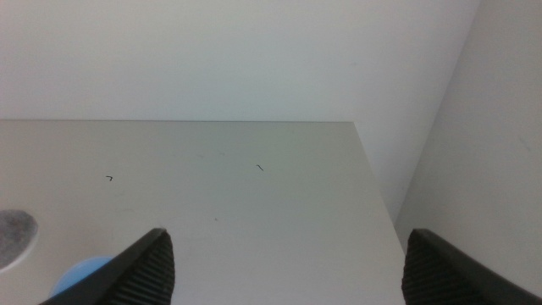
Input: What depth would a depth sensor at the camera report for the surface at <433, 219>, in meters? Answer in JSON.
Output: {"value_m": 0.683}
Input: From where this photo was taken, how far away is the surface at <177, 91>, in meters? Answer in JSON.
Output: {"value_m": 0.611}
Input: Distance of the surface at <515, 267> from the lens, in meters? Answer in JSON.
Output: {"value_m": 0.475}
